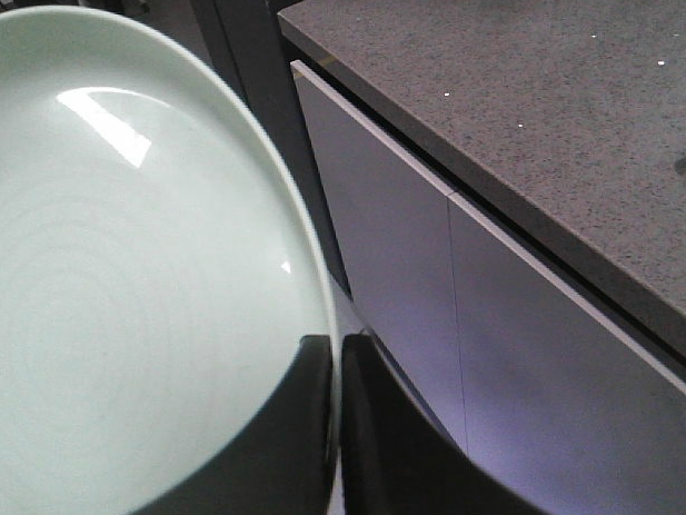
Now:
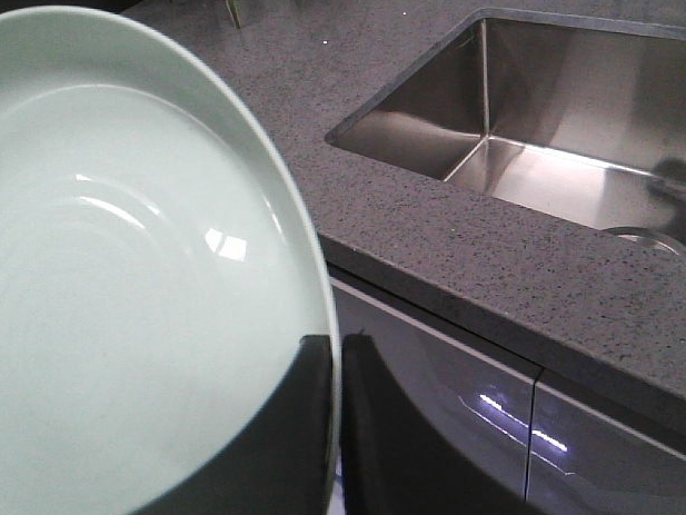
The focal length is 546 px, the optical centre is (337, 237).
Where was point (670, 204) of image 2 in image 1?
out of view
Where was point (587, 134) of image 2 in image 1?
out of view
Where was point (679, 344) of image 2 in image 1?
out of view
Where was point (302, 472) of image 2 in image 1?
on the gripper
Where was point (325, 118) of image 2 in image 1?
[676, 138]
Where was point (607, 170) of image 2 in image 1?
out of view
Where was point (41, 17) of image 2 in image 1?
moved
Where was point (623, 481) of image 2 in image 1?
out of view
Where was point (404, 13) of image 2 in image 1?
out of view
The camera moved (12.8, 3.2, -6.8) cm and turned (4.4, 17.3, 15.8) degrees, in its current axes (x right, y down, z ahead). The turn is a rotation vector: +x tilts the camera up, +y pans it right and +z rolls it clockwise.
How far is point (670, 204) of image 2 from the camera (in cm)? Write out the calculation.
In image 1: out of view, so can't triangulate
Depth by eye ≈ 70.8 cm
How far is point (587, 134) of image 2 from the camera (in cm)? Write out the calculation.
In image 1: out of view, so can't triangulate
Depth by eye ≈ 77.7 cm
